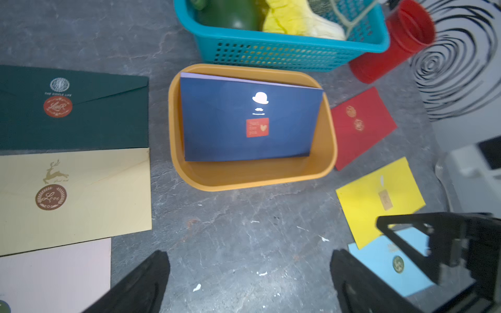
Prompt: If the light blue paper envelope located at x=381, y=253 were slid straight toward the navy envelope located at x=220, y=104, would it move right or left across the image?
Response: left

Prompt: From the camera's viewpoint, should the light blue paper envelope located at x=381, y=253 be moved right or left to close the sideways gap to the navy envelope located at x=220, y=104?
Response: left

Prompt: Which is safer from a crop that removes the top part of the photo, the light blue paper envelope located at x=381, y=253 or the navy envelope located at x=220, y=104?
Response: the light blue paper envelope

